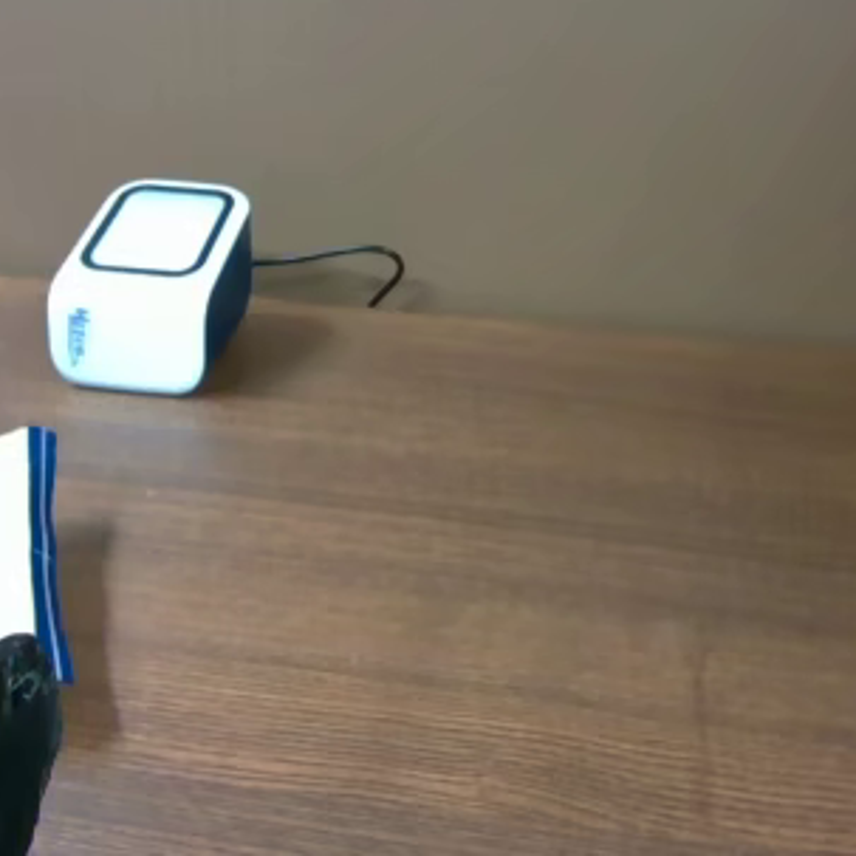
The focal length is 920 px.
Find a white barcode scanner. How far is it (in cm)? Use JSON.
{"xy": [148, 303], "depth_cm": 49.0}
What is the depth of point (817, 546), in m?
0.422
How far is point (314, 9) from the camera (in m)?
0.566
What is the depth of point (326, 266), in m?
0.641
